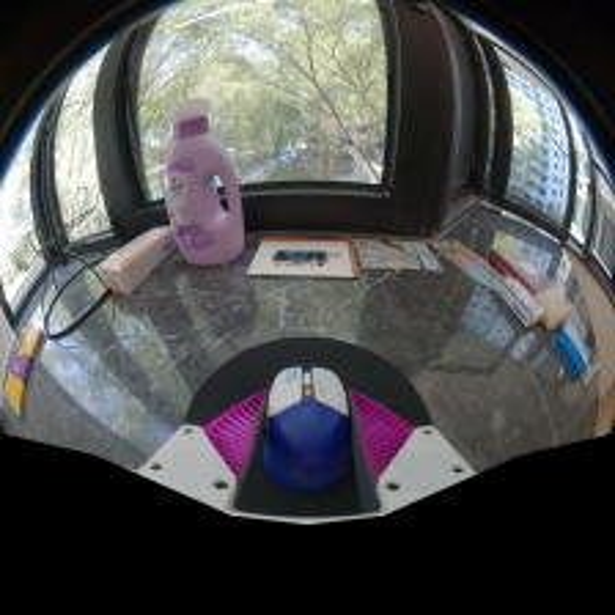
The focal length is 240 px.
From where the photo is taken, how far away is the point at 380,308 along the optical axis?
0.948 feet

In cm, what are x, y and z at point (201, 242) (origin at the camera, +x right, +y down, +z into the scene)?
(-16.4, -9.9, 33.8)

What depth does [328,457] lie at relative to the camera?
11.0 cm

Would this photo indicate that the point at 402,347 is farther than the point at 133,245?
No

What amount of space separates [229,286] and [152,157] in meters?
0.374

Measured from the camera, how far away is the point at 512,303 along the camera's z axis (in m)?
0.281

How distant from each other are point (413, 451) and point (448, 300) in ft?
0.921

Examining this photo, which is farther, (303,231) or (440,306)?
(303,231)

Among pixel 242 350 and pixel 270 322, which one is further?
pixel 270 322

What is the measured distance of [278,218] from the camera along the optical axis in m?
0.426

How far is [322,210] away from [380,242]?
4.77 inches

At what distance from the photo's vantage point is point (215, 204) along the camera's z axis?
31.6 centimetres

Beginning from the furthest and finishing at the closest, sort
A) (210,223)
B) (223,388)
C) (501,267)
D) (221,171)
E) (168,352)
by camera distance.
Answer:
(501,267)
(210,223)
(221,171)
(168,352)
(223,388)

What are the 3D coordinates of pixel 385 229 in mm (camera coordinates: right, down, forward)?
(151, -150, 433)

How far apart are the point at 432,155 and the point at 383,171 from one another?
103 millimetres

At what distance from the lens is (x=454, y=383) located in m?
0.205

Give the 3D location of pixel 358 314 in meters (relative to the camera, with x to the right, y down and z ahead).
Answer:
(0.060, 0.009, 0.283)

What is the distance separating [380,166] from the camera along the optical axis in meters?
0.382

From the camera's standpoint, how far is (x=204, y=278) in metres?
0.343

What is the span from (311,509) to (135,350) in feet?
0.852

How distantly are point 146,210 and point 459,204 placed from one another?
86.8 cm

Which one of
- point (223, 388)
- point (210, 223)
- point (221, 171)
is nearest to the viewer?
point (223, 388)

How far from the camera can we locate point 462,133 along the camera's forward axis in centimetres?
49.4
